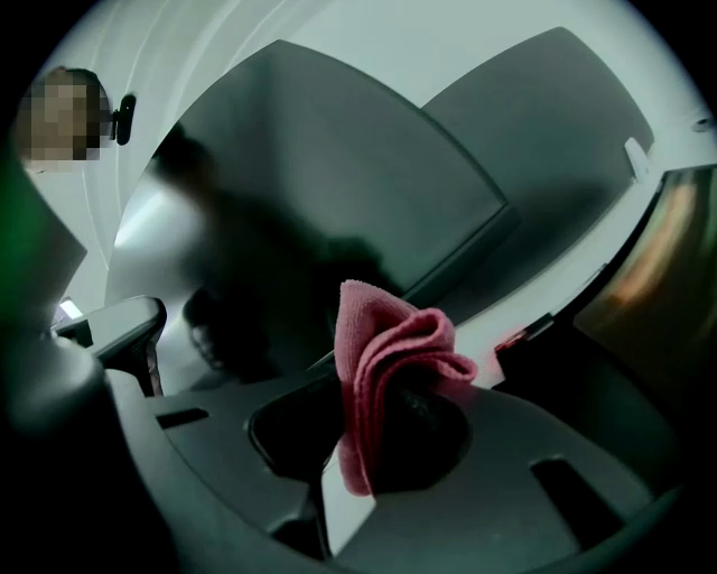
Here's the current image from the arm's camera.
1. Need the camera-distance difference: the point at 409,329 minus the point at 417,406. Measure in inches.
About 0.9 inches
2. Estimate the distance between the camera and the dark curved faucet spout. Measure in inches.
This image doesn't seem to have a dark curved faucet spout in it.
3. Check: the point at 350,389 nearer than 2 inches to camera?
No
